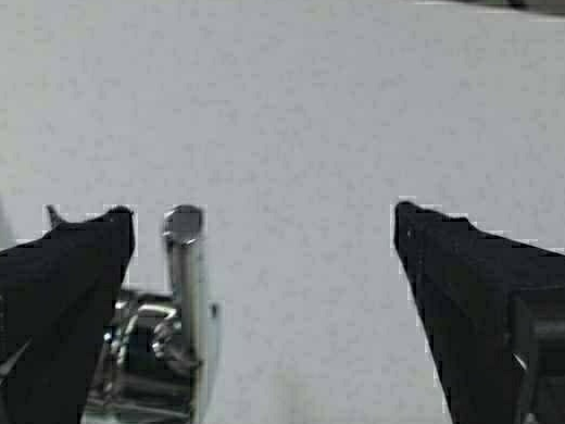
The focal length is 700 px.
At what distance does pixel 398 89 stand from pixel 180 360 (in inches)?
14.08

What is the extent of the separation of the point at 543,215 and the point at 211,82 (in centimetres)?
24.6

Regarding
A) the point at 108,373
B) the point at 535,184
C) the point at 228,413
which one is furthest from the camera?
the point at 535,184

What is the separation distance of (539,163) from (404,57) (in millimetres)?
129

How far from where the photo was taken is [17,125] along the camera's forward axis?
0.476 meters

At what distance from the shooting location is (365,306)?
1.343 ft

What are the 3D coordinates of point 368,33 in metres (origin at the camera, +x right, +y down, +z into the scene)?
(0.067, -0.140, 0.539)

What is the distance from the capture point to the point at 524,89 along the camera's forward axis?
510 mm

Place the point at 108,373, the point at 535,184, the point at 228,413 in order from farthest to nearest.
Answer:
the point at 535,184
the point at 228,413
the point at 108,373

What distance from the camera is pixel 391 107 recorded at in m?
0.496

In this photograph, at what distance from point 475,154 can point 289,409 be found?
0.216 meters

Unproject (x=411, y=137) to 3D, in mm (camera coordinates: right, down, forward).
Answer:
(89, -52, 481)

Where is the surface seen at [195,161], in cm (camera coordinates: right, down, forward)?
(-5.8, -3.4, 46.4)

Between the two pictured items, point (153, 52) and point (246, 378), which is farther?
point (153, 52)

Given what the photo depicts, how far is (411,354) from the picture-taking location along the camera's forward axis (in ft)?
1.291

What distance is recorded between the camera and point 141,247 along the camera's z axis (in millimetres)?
426

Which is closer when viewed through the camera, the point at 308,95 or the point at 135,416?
the point at 135,416

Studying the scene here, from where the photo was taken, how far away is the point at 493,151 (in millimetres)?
476

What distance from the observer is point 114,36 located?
527 millimetres

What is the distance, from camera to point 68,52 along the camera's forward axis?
1.691 ft

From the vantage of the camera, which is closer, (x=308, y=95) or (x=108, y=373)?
(x=108, y=373)

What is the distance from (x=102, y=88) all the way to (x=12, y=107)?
0.063 meters

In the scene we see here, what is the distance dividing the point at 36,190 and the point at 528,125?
0.337 metres
